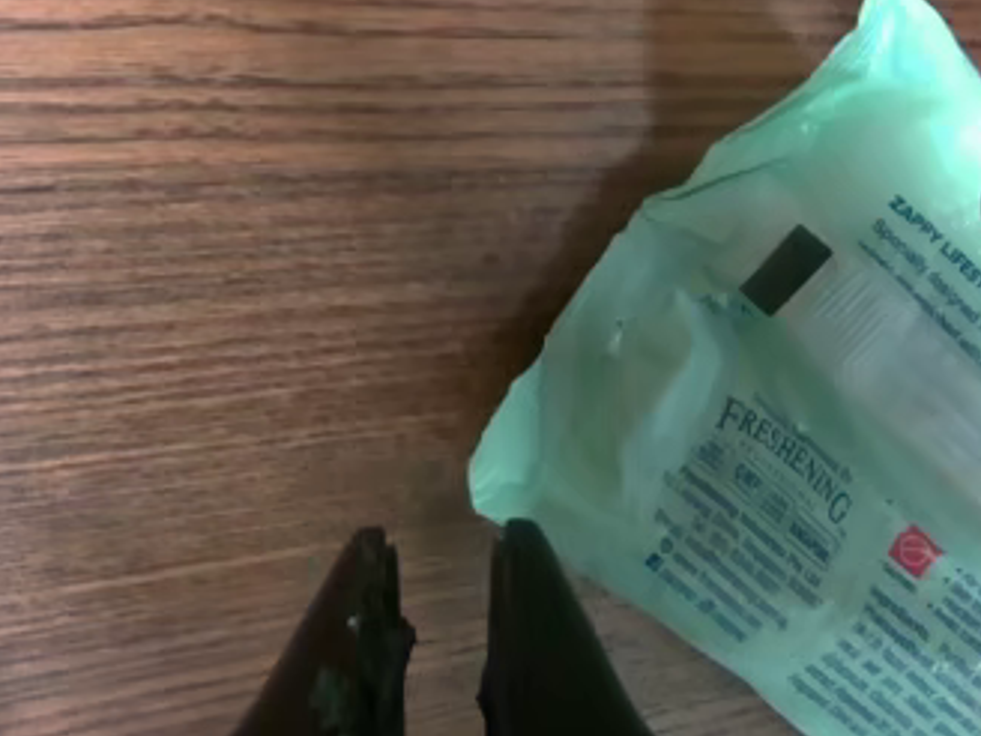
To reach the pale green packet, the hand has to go right.
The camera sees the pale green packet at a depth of 11 cm.
